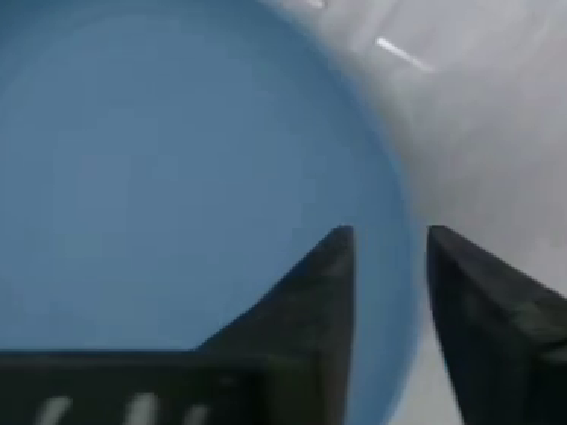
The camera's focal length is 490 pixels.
Tell me which way, left or right, the TCP should go for the blue plate at 128,161. Reply in plain English.
From the hand's current position, the blue plate at 128,161 is to the left.
What advance is still needed to bring the fingertips level with the blue plate at 128,161? Reply in plain English.
Projected onto the approach axis, the distance from the fingertips to the blue plate at 128,161 comes to 7.6 cm.
